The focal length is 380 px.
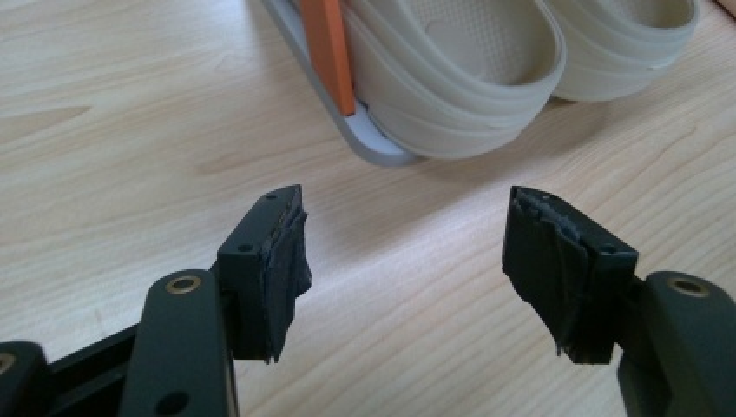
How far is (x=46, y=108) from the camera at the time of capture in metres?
0.177

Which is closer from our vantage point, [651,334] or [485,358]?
[651,334]

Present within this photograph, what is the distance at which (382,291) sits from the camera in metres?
0.172

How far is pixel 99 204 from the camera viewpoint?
0.539 ft

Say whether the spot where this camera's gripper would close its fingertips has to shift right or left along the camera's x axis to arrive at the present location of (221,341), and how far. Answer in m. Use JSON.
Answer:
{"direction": "left", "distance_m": 0.032}

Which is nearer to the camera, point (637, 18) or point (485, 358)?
point (485, 358)

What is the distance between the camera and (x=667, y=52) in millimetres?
193

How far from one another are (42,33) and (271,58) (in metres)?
0.115

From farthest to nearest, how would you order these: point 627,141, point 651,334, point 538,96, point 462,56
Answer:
point 627,141
point 462,56
point 538,96
point 651,334

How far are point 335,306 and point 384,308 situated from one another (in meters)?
0.022

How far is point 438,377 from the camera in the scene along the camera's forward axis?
16.1 centimetres

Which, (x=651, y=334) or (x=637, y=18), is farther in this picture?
(x=637, y=18)

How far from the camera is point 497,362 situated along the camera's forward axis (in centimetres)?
16.9

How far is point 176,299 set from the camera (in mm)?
65

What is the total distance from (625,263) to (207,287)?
0.253ft

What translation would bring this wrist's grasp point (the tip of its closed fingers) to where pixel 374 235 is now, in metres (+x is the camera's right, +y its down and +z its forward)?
(-0.007, 0.011, 0.071)

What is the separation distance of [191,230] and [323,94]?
0.096 metres

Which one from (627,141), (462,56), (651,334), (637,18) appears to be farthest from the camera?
(627,141)

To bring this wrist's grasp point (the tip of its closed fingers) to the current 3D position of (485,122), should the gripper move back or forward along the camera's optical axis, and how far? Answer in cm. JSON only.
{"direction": "forward", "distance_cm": 4.7}

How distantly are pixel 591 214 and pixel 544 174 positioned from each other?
34mm

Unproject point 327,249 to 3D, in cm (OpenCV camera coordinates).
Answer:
(-1.9, 1.9, 17.5)

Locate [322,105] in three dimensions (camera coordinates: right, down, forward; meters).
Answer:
(-0.025, -0.057, 0.208)

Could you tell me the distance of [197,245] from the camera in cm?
16.5

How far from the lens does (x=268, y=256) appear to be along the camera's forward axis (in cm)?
7.4

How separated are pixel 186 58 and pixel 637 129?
0.282 m

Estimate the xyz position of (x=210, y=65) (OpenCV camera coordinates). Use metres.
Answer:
(-0.086, -0.078, 0.205)

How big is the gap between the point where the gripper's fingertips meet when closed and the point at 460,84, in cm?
6.9
